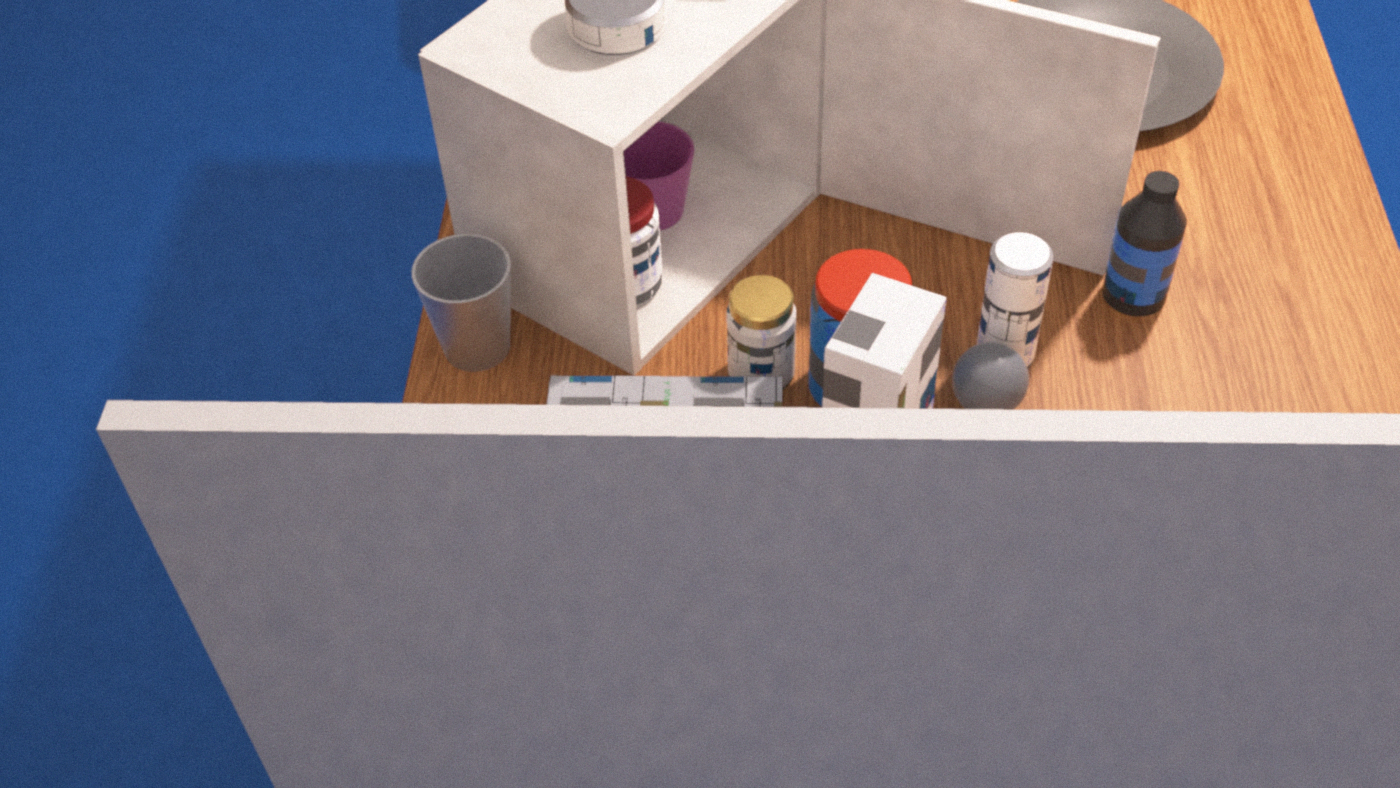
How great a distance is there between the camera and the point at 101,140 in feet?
10.373

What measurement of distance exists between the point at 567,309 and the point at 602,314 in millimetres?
48

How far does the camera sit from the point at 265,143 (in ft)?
10.300

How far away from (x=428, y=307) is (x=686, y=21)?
33.6cm

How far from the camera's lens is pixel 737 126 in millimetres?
1602

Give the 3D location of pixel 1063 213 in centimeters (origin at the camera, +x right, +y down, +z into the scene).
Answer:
(34.0, -16.9, 147.7)

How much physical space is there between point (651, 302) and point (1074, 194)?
0.405 metres

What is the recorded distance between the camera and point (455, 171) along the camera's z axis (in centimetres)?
141.3

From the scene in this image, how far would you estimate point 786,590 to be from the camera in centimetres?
90.1

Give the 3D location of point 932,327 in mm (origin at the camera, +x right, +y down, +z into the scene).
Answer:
(181, -52, 1226)

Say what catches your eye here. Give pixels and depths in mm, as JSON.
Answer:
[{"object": "jar", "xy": [761, 329], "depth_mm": 1356}, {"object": "cup", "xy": [465, 277], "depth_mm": 1454}]

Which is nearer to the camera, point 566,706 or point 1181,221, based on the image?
point 566,706

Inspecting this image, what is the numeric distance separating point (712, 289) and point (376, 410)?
71.4 cm

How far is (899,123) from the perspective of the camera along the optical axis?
4.880 ft

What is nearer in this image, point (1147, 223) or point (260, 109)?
point (1147, 223)

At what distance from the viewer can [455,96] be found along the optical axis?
4.384 ft

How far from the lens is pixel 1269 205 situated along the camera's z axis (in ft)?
5.150

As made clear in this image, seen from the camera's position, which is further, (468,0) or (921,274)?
(468,0)
